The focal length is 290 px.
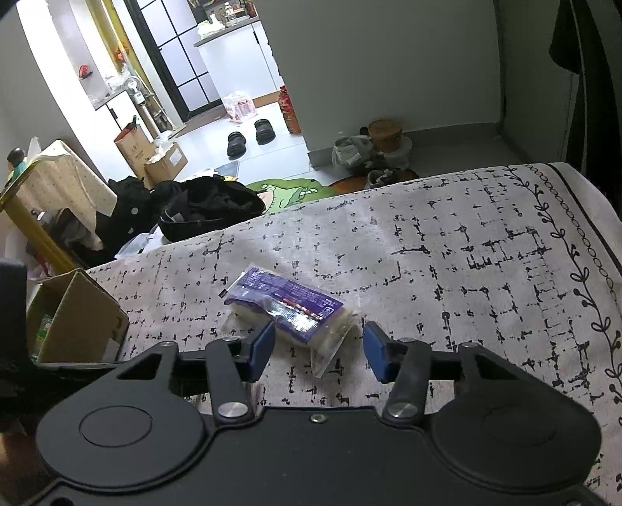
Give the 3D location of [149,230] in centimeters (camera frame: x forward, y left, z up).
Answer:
(122.2, 81.6, 12.6)

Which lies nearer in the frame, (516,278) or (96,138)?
(516,278)

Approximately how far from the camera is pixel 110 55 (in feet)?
6.007

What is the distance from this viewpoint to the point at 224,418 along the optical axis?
0.172 feet

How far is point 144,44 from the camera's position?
6.289ft

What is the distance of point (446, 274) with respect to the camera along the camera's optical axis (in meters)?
0.206

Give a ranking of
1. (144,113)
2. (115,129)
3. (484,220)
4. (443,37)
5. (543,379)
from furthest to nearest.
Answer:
(144,113)
(115,129)
(443,37)
(484,220)
(543,379)

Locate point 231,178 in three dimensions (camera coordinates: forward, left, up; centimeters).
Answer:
(140.5, 44.9, 39.9)

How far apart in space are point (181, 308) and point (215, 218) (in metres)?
0.731

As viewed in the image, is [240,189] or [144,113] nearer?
[240,189]

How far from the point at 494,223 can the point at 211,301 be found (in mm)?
281

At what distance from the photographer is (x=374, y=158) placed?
1.051 m

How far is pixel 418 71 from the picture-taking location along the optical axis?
91.9 cm

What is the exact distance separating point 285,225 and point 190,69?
2.941 meters

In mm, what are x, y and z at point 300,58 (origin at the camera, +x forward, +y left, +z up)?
(909, 70, 742)

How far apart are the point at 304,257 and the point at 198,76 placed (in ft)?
9.746

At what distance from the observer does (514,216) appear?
0.215m

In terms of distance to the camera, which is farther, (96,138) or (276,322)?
(96,138)

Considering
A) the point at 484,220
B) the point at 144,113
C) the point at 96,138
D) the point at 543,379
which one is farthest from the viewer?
the point at 144,113

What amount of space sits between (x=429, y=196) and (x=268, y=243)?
0.172 metres

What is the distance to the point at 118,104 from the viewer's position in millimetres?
1886

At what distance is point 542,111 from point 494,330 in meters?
1.010

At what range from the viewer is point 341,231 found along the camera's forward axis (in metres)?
0.278
